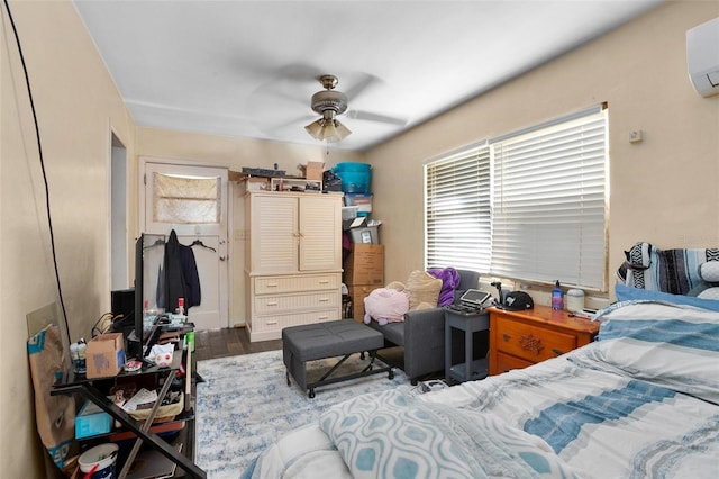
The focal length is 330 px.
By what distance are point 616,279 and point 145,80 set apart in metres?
3.89

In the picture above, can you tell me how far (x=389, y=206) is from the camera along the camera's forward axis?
4609mm

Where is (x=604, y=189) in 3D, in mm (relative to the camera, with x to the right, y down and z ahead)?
(1643, -335, 2203)

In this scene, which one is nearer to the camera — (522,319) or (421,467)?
(421,467)

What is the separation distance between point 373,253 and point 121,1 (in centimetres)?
356

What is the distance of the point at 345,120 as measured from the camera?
12.4ft

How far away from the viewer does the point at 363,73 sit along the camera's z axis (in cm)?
269

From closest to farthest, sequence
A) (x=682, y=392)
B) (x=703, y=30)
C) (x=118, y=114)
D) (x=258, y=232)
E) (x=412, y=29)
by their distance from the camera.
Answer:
(x=682, y=392), (x=703, y=30), (x=412, y=29), (x=118, y=114), (x=258, y=232)

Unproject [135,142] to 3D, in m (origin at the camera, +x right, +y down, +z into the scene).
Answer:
(-2.64, -1.15, 3.88)

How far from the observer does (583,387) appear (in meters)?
1.29

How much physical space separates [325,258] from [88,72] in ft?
9.61

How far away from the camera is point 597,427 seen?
1029mm

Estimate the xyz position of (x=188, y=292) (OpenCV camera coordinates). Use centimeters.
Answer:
(-214, 67, 412)

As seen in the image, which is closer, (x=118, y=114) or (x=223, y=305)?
(x=118, y=114)

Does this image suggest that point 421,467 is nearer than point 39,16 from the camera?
Yes

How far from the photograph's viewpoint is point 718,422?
1.05 metres

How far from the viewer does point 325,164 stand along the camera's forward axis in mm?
5086

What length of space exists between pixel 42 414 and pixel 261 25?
2.23m

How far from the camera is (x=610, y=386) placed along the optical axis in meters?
1.29

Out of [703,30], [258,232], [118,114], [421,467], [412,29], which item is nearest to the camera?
[421,467]

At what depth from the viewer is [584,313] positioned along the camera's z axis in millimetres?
2164

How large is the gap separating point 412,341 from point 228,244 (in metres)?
2.94

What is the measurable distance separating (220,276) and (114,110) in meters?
2.30
